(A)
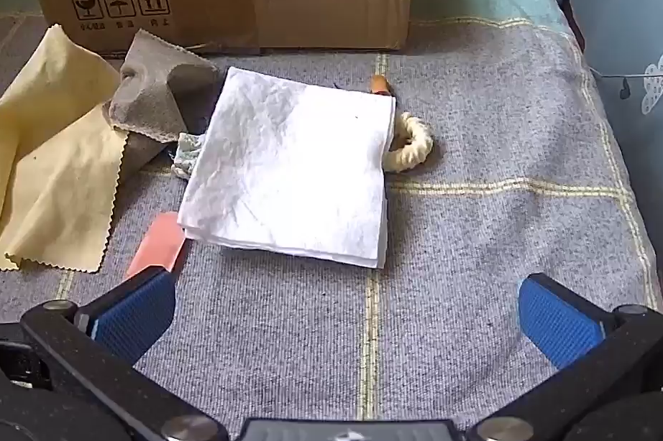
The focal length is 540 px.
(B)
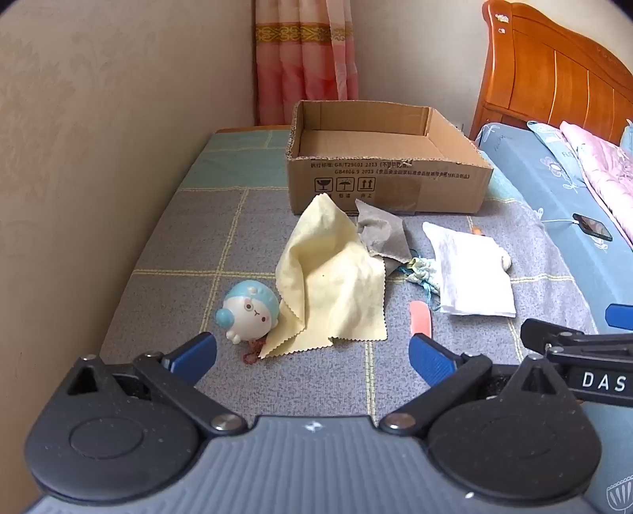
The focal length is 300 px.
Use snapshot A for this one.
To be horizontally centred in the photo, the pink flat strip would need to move right.
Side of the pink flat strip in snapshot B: right.
